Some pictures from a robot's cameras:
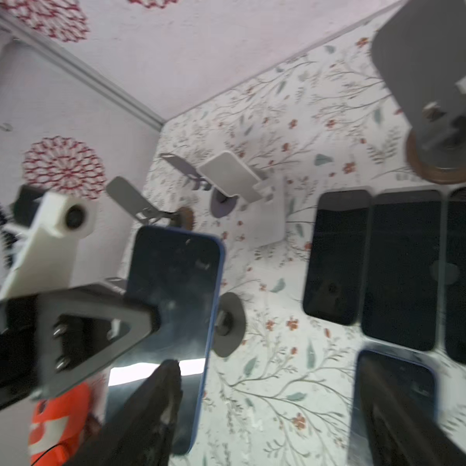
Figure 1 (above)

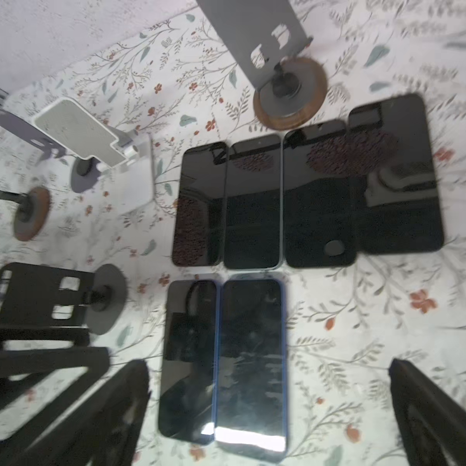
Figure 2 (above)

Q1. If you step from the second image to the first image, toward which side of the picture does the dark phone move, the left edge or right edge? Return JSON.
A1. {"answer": "right edge"}

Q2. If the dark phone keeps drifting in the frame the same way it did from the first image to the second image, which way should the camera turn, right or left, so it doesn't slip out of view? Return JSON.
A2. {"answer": "left"}

